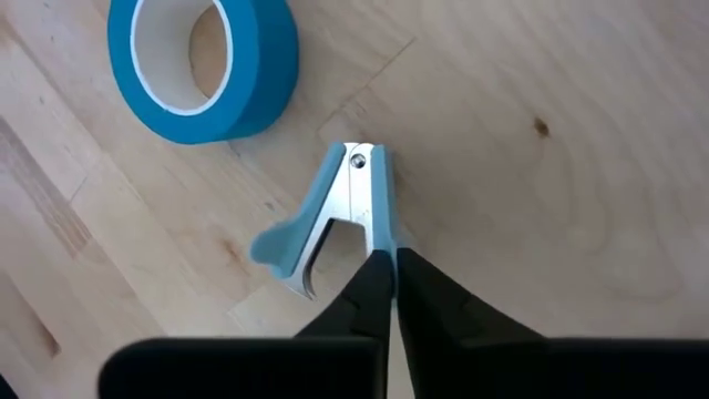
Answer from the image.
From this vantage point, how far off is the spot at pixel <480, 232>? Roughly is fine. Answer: Maybe 0.12 meters.
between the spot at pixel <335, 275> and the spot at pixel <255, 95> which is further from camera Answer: The spot at pixel <335, 275> is further away.
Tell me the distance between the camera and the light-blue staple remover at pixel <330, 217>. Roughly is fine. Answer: About 0.12 meters.
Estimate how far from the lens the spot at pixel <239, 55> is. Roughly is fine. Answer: Somewhere near 0.11 meters.
